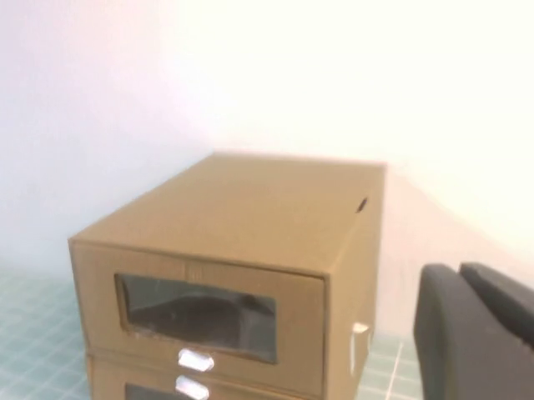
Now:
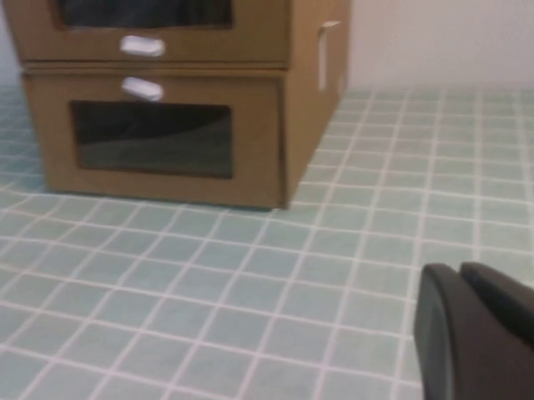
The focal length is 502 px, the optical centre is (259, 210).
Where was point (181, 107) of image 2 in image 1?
out of view
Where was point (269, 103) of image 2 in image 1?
out of view
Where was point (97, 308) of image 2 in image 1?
out of view
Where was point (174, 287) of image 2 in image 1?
out of view
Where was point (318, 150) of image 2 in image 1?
out of view
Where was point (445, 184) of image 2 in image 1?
out of view
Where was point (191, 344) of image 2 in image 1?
out of view
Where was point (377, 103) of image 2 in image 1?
[403, 361]
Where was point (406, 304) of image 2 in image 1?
out of view
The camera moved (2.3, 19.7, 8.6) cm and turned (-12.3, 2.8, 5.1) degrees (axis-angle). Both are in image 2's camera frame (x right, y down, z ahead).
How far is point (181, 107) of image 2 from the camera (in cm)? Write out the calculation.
Same point in image 1: out of view, so can't triangulate
Depth by eye ~ 48.7 cm
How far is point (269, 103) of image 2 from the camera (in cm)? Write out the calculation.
Same point in image 1: out of view, so can't triangulate
Depth by eye ~ 46.3 cm
